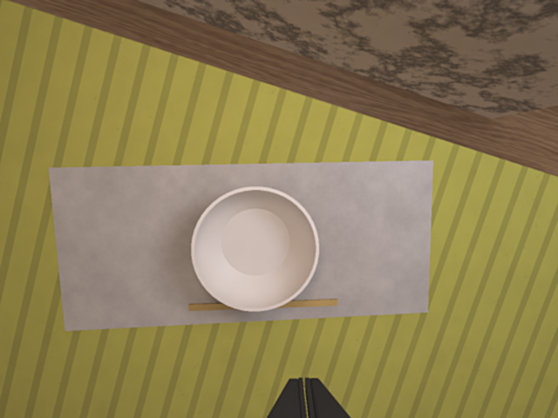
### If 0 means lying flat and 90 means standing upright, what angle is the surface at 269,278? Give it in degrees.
About 36 deg

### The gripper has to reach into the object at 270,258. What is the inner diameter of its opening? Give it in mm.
About 165 millimetres

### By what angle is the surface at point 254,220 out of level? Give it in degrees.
About 0 deg

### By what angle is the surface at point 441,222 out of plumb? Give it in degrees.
About 90 deg

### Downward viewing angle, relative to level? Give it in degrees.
About 82 deg

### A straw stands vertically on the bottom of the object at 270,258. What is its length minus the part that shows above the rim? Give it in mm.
About 49 millimetres

